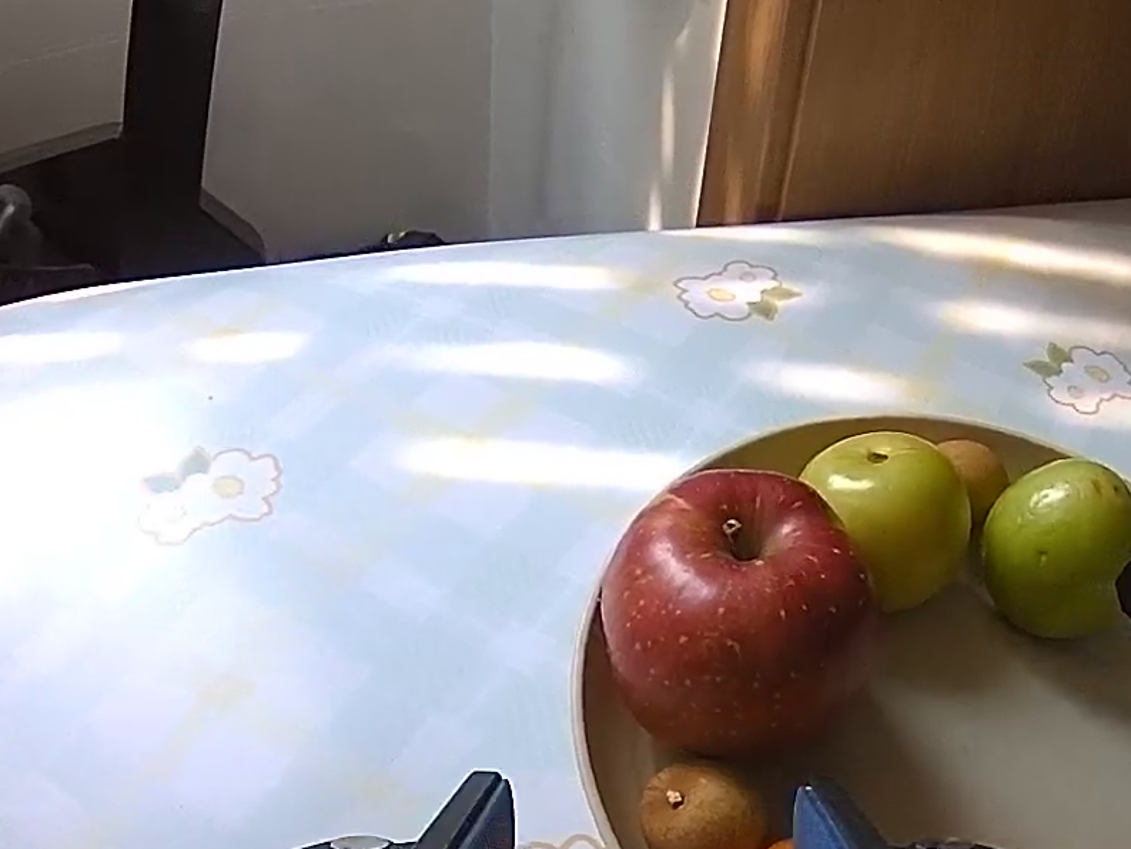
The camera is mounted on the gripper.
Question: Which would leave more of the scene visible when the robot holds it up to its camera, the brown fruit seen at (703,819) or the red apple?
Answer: the brown fruit

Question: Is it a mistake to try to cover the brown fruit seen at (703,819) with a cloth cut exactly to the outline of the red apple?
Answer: no

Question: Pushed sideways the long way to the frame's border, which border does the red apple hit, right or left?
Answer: left

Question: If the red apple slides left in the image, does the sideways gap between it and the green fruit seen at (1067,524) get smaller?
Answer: no

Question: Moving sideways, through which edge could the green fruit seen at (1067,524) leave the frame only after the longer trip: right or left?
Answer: left

